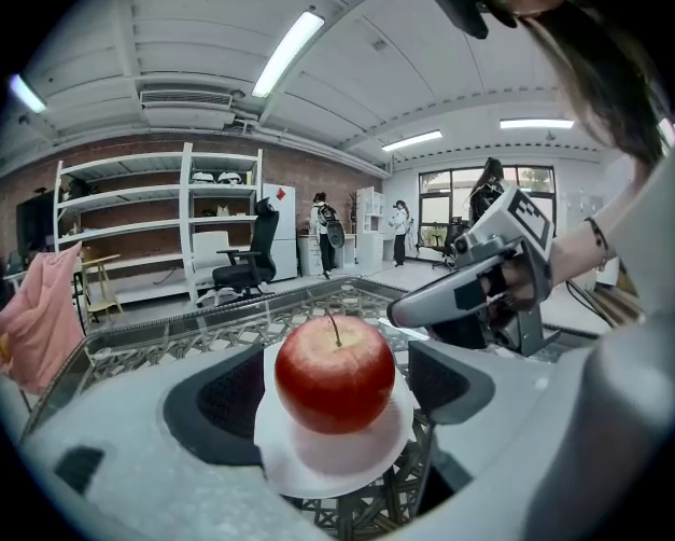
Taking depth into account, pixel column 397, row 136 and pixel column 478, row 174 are 2.33m apart.
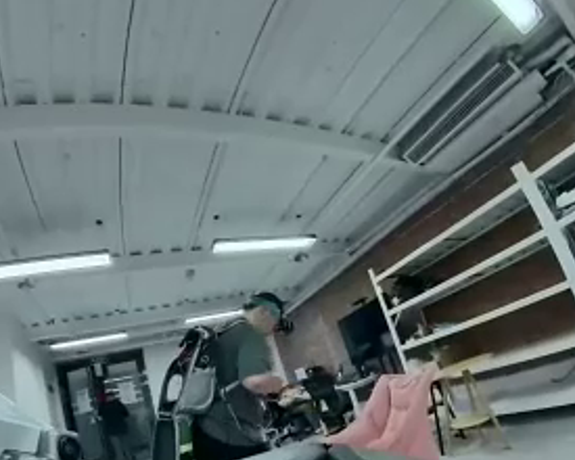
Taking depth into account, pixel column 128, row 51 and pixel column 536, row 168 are 3.33m apart.
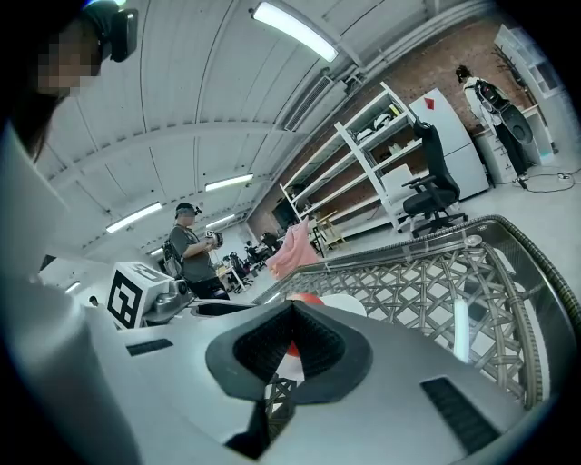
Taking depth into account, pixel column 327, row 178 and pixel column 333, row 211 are 0.87m apart.
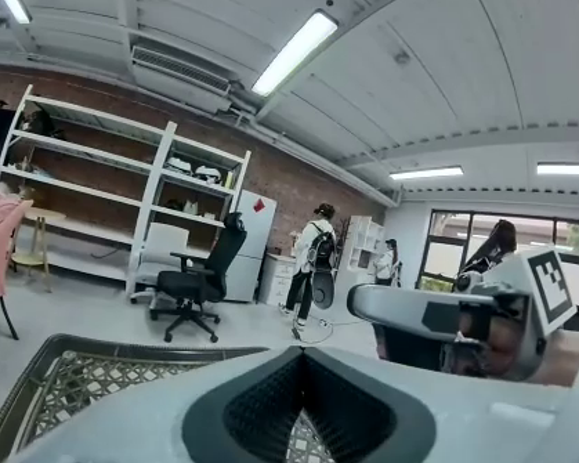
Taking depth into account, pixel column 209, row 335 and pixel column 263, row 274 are 1.63m apart.
